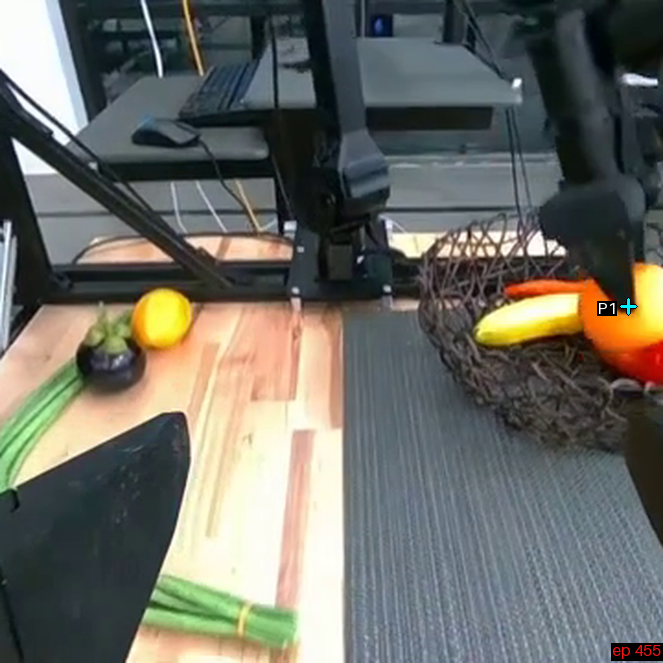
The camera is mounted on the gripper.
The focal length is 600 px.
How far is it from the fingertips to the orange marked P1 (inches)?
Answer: 16.3in.
